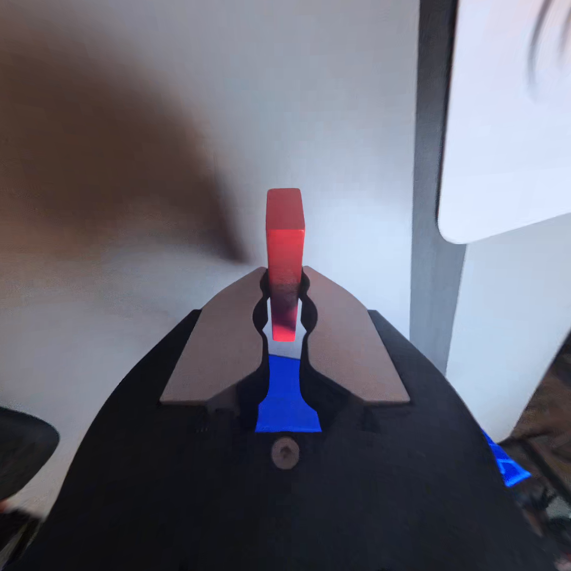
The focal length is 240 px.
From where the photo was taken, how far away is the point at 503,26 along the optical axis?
123 mm

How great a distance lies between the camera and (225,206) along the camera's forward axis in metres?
0.161

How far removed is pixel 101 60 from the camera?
117 mm

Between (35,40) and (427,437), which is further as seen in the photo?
(35,40)

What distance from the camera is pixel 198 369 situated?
72mm

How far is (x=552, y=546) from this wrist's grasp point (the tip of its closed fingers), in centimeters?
350.9

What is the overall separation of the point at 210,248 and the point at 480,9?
19.5 centimetres

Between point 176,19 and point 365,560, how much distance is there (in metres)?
0.194

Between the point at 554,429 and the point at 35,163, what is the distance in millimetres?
3713

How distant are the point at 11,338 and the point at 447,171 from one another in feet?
1.173

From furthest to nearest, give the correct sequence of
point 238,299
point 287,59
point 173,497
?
1. point 287,59
2. point 238,299
3. point 173,497

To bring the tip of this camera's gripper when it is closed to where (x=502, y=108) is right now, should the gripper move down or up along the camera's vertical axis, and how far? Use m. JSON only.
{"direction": "up", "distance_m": 0.098}

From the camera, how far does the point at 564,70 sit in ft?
0.431

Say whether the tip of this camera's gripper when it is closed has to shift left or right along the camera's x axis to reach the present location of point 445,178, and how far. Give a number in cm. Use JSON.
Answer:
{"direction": "right", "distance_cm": 10.9}

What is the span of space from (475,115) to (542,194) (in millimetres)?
90

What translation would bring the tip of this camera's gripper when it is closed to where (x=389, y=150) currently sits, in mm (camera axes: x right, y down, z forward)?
(67, -78, 9)

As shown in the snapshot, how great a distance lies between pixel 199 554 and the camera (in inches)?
1.49

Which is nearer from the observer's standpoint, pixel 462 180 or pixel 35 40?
pixel 35 40

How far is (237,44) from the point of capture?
0.119 m

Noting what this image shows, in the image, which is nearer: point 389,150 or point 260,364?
point 260,364

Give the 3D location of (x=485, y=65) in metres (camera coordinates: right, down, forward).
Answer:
(0.109, -0.120, 0.131)

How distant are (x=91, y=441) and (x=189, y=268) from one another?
140 mm

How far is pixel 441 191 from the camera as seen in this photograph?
168 millimetres

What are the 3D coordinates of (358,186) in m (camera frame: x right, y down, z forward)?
(0.050, -0.068, 0.164)

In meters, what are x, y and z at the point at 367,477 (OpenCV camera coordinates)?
(0.016, 0.037, 0.046)

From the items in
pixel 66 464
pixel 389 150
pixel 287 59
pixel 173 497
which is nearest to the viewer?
pixel 173 497

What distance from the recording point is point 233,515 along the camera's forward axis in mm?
42
